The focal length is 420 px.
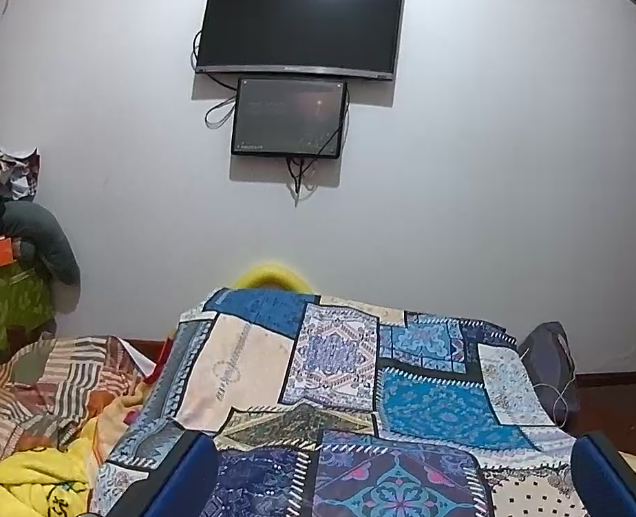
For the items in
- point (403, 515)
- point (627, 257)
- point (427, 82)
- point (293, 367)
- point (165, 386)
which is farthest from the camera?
point (627, 257)

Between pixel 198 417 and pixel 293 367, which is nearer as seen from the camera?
pixel 198 417

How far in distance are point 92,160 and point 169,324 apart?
769 mm

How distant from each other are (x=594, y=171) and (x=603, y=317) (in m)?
0.722

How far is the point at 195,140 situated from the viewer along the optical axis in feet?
5.120

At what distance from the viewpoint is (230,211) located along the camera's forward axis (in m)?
1.615

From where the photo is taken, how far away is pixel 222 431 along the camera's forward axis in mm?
597

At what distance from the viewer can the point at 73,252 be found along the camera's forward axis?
64.29 inches

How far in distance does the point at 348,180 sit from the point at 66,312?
4.496 feet

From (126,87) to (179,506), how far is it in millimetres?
1791

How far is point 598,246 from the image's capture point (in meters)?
1.627

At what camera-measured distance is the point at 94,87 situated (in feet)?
4.942

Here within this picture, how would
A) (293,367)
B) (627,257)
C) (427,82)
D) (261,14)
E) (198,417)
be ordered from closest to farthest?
(198,417) → (293,367) → (261,14) → (427,82) → (627,257)

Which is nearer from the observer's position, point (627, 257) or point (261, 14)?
point (261, 14)

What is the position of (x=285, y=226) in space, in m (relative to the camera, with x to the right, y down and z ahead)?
(-0.124, -0.122, 1.628)

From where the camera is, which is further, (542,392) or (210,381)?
(542,392)

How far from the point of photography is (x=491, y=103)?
1.518 meters

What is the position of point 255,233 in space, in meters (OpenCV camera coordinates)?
(-0.245, -0.101, 1.632)

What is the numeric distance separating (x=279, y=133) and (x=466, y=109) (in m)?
0.725

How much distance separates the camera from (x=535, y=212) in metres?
1.602

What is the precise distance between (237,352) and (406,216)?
102.4 centimetres

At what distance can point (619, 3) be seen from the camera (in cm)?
138.9

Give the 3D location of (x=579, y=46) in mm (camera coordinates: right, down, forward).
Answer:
(1091, -1000, 1449)
